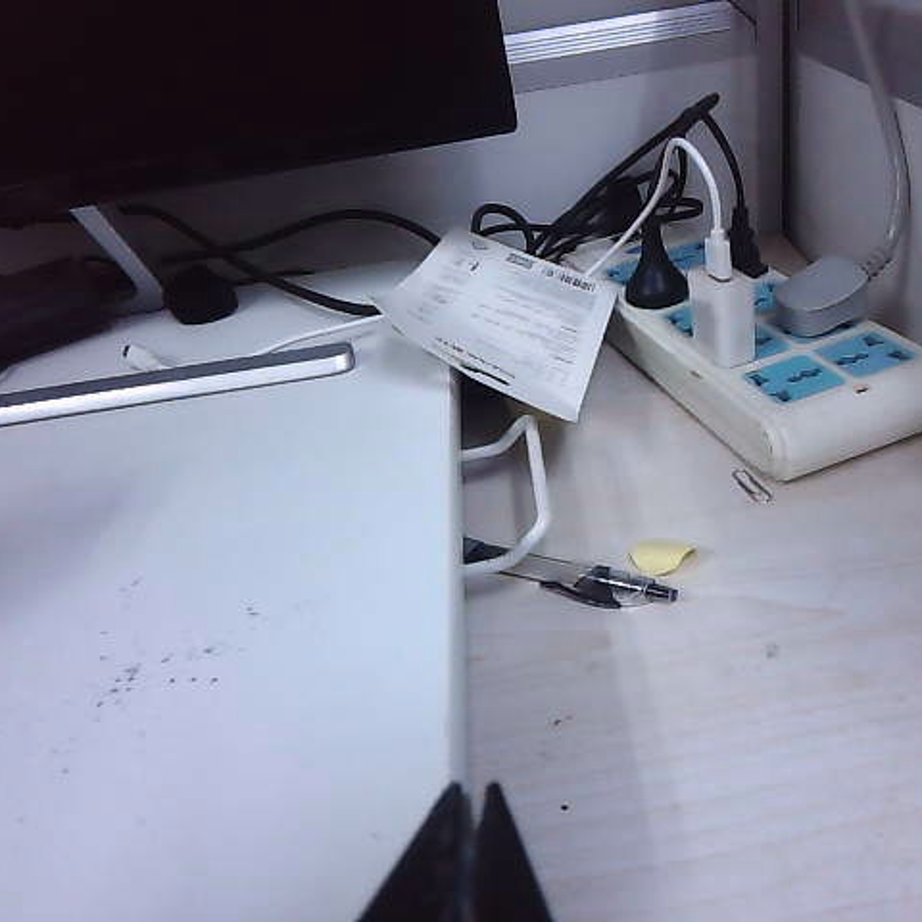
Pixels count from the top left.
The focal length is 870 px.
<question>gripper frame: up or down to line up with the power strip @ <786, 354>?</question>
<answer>Down</answer>
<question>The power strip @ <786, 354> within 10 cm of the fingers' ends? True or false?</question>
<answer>False</answer>
